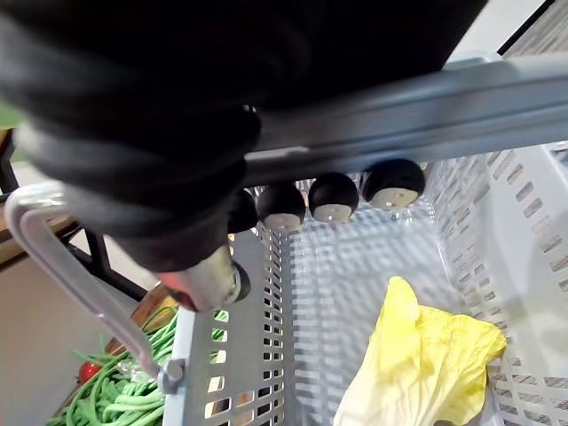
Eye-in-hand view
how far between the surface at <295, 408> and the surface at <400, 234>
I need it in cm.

24.3 cm.

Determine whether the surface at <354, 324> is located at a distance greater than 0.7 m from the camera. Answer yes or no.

No.

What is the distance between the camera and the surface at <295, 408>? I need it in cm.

28.8 cm.

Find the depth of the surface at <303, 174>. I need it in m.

0.094 m.

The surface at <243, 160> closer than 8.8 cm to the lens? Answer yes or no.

Yes.

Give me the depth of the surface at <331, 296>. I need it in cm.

33.9 cm.

